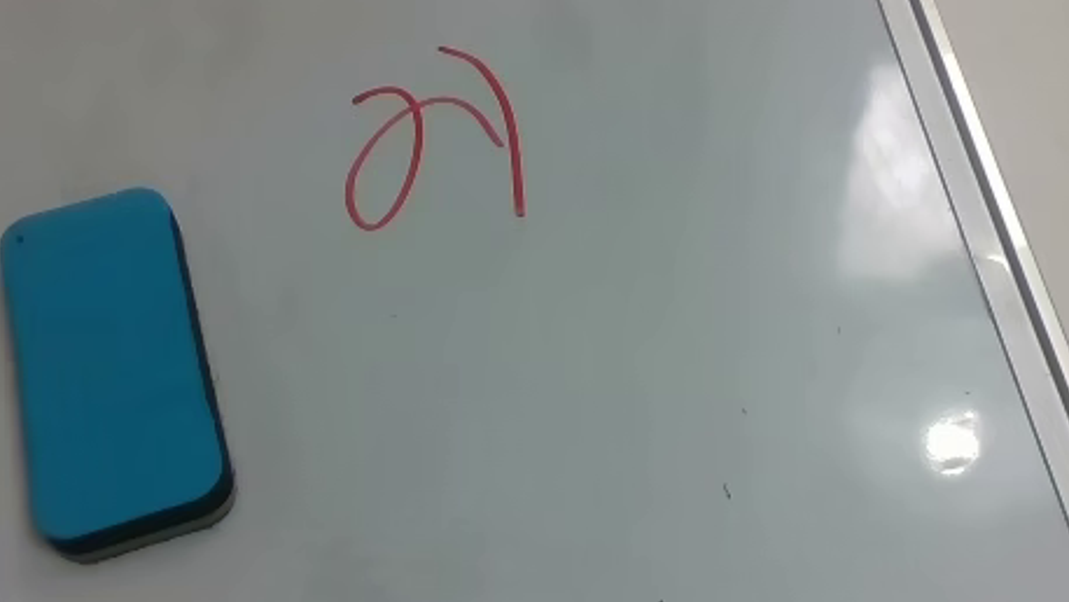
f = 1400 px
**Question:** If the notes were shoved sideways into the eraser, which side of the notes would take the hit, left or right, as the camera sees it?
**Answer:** left

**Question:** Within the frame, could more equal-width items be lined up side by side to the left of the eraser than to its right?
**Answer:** no

